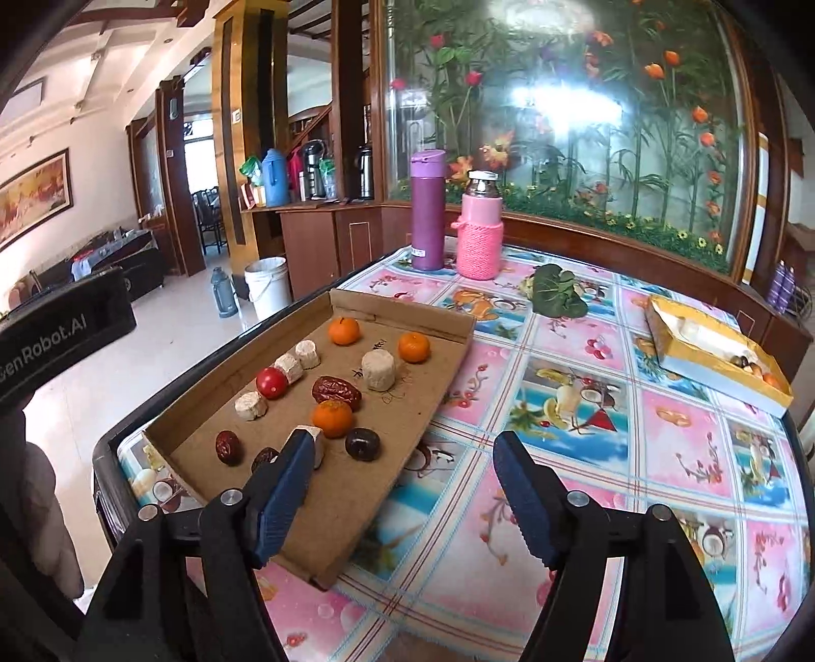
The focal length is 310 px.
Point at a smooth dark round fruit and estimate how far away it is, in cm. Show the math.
Pixel: (363, 444)
Edges: (345, 444), (380, 444)
Size in the image = 380 - 345 = 35 px
True size: about 2.6 cm
Depth = focal length * true size / size in the image = 310 * 2.6 / 35 = 23.0 cm
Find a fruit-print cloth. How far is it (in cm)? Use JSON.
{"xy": [442, 566], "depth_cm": 16.1}
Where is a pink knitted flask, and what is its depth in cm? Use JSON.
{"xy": [479, 226], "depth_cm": 46.7}
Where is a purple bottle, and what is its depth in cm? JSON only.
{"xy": [428, 166], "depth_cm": 45.8}
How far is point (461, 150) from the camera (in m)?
1.209
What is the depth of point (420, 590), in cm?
14.8
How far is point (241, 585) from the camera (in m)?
0.043
